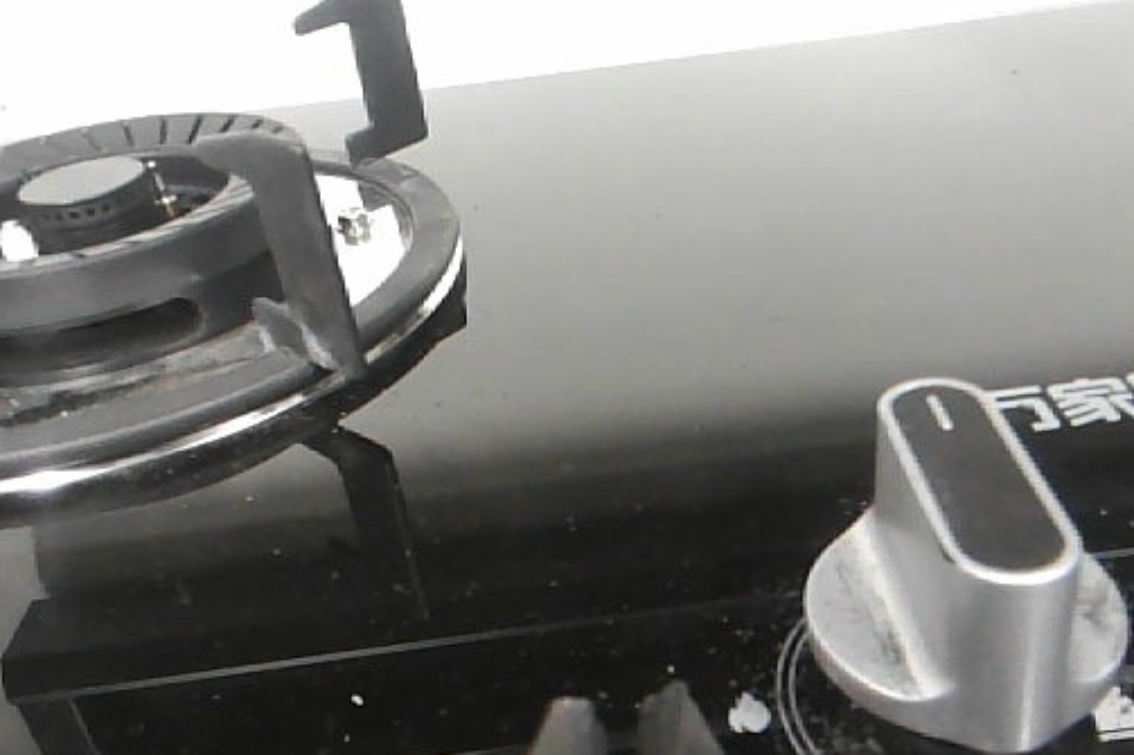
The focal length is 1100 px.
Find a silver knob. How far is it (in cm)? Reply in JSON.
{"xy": [963, 616], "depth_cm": 13.2}
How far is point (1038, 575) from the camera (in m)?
0.12
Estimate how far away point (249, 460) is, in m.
0.25
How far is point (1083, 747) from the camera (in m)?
0.15
